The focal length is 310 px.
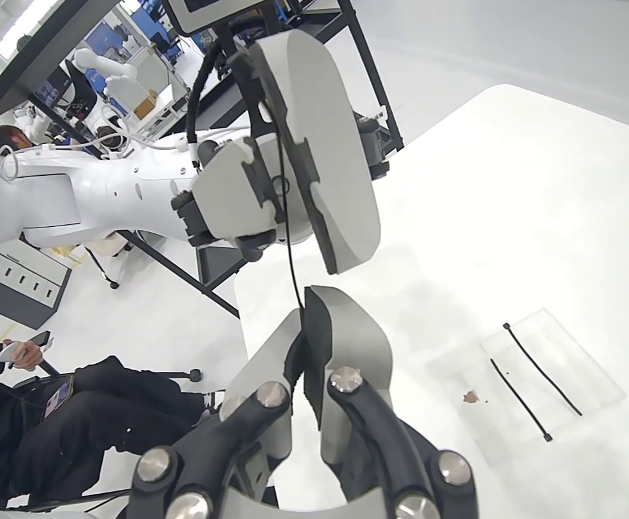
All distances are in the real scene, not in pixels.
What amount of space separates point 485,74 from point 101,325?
275.0 cm

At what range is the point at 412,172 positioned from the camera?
0.525 metres

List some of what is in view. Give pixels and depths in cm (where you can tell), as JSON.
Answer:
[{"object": "zip tie", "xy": [290, 254]}, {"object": "clear sheet", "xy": [595, 380]}, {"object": "small brown scrap", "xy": [470, 397], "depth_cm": 29.3}]

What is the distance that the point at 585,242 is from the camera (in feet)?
1.055

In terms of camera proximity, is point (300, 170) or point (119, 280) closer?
point (300, 170)

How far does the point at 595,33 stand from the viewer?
4.796ft

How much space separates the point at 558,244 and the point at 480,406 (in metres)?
0.198

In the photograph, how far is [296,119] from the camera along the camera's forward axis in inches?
3.49

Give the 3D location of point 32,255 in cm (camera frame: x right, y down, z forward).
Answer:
(-244.9, -3.3, 264.0)

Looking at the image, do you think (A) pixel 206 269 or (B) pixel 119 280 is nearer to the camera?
(A) pixel 206 269

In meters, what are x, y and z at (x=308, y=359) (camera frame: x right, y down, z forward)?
(-0.003, 0.035, 0.106)

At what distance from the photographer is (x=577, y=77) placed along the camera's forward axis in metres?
1.367

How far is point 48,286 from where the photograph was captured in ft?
8.579

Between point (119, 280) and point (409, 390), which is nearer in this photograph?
point (409, 390)

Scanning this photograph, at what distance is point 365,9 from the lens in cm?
324.0

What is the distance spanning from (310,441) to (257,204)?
339 mm

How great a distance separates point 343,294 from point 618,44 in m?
2.113

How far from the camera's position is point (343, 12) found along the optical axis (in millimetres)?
723
